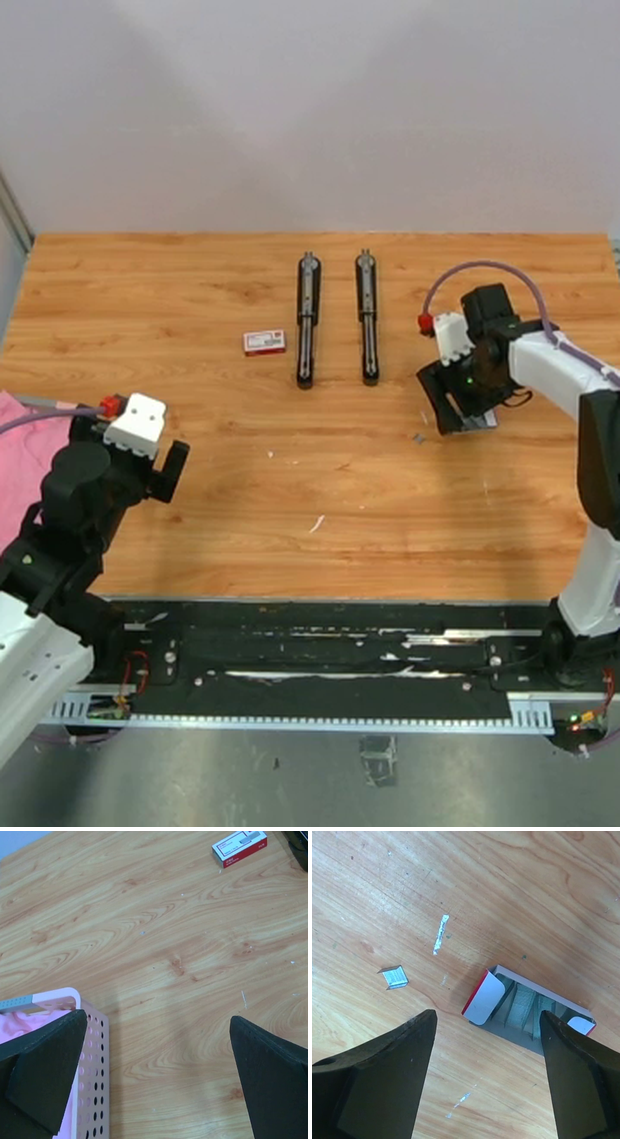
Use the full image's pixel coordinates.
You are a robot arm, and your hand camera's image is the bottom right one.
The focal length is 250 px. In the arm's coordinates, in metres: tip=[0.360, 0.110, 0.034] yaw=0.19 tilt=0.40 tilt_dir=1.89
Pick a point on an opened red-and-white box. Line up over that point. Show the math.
Opened red-and-white box: at (533, 1012)
Going straight down, the gripper lands at: (487, 1016)
Offset right in the image ≈ 0.029 m
Offset up in the image ≈ -0.004 m
Image right, in the arm's axes = (cos(yaw), sin(yaw)) = (cos(0.19), sin(0.19)) = (0.982, 0.189)
Image up, in the arm's axes = (-sin(yaw), cos(yaw)) = (-0.189, 0.982)
Move = offset right × image right + offset up × image up = 0.029 × (0.982, 0.189) + (-0.004) × (-0.189, 0.982) = (0.029, 0.002) m
New position = tip + move = (0.360, 0.110) + (0.029, 0.002) = (0.389, 0.112) m
Length of the move = √(0.029² + 0.002²) = 0.029 m
Already lined up (within 0.02 m)? 0.029 ≥ 0.02, so no
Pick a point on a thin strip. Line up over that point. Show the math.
Thin strip: at (441, 934)
Going straight down, the gripper lands at: (487, 1016)
Offset right in the image ≈ -0.027 m
Offset up in the image ≈ 0.045 m
Image right, in the arm's axes = (cos(yaw), sin(yaw)) = (cos(0.19), sin(0.19)) = (0.982, 0.189)
Image up, in the arm's axes = (-sin(yaw), cos(yaw)) = (-0.189, 0.982)
Move = offset right × image right + offset up × image up = -0.027 × (0.982, 0.189) + 0.045 × (-0.189, 0.982) = (-0.035, 0.039) m
New position = tip + move = (0.360, 0.110) + (-0.035, 0.039) = (0.325, 0.149) m
Length of the move = √((-0.035)² + 0.039²) = 0.052 m
Already lined up (within 0.02 m)? 0.052 ≥ 0.02, so no
